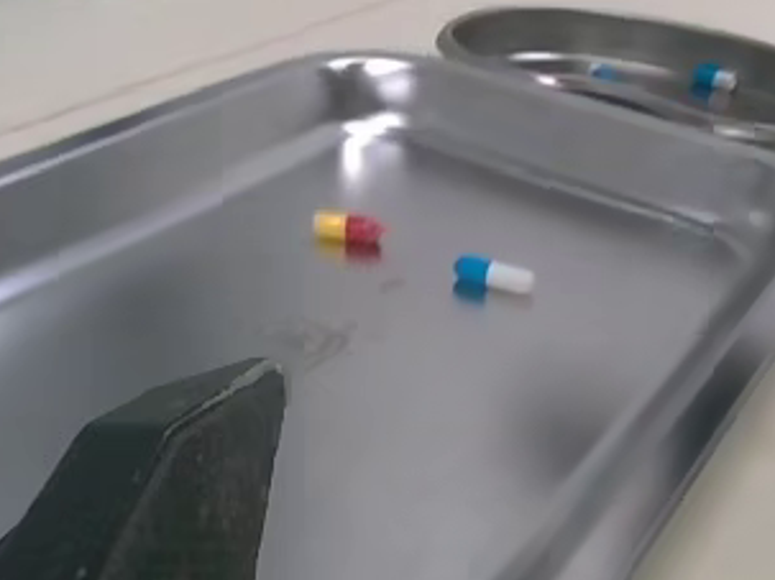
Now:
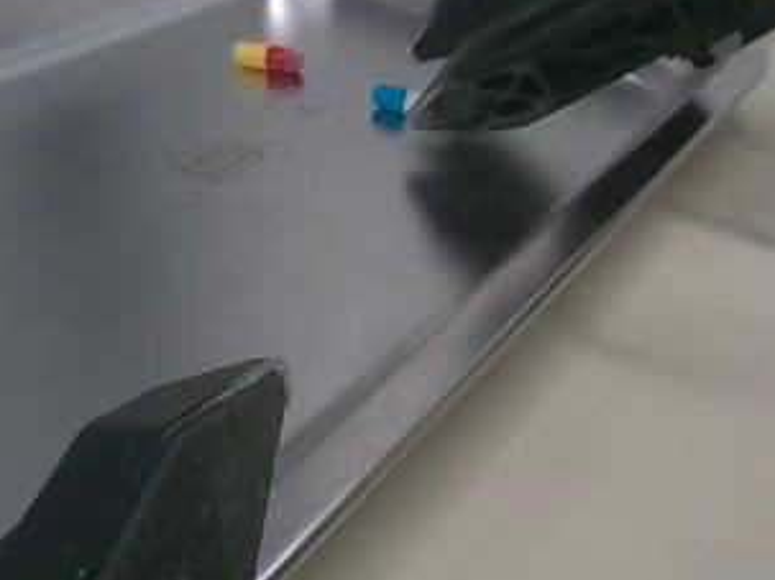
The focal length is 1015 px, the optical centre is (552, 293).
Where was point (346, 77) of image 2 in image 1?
[426, 250]
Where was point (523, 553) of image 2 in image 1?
out of view
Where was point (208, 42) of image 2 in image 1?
[286, 212]
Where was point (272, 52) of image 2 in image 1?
[352, 222]
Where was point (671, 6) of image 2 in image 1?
moved
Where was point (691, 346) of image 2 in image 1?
out of view
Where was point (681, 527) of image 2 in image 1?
out of view
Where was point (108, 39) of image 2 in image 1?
[187, 210]
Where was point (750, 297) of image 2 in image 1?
out of view
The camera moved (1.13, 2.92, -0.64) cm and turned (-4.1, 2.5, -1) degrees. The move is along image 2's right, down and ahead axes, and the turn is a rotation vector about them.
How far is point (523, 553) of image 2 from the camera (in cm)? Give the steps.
Match in image 1: out of view, so can't triangulate
Depth by eye ~ 16.7 cm
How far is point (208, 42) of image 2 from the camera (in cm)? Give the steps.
Match in image 1: (286, 212)
Lens distortion: small
Corrected for the turn = (286, 212) rotated by (4.1, -2.5, 1) degrees = (238, 132)
Disparity in y = 132 - 42 = 90 px
Pixels from centre = 132 - 293 = -161 px
Depth = (focal length * move down - pixels from centre * move ahead) / disparity = (1015 * 2.92 - (-161) * (-0.64)) / 90 = (2963.8 - 103.04) / 90 = 2860.76 / 90 = 31.8 cm
